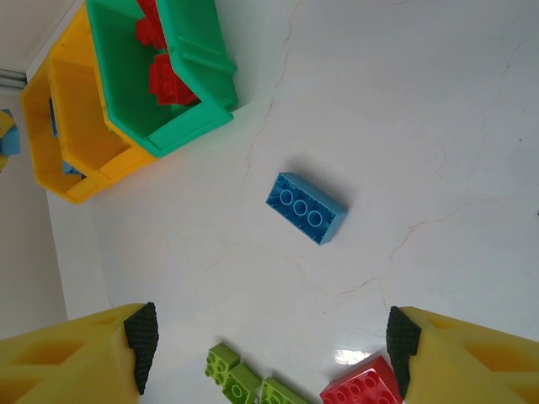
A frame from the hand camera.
[request] In this view, is the green bin seen at (206, 76) located to the left of the fingertips?
[reply] yes
[request] Robot gripper question: is the loose blue brick seen at (307, 208) more than 10 cm from the fingertips in a straight line?
[reply] yes
[request] Straight-line distance from the fingertips of the gripper to the red brick seen at (362, 389): at most 10 cm?
[reply] no
[request] Which vertical direction in the image is the green bin seen at (206, 76) from the red brick seen at (362, 389)? Answer up or down.
[reply] up
[request] Does forward motion of 40 cm put the gripper's fingertips on the near side of the point level with the green bin seen at (206, 76)?
[reply] no
